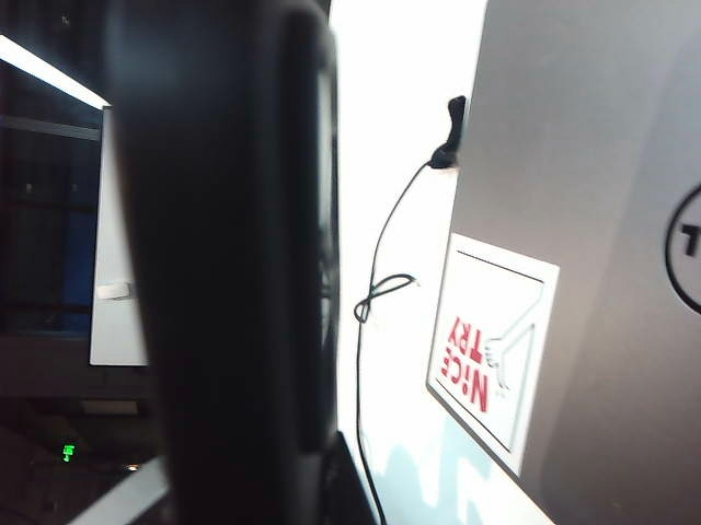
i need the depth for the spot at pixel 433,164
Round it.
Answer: 13 inches.
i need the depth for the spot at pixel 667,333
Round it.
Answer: 6 inches.
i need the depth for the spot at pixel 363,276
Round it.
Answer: 20 inches.
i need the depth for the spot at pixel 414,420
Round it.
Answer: 14 inches.
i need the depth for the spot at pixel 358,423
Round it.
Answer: 18 inches.
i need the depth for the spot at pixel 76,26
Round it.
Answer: 179 inches.
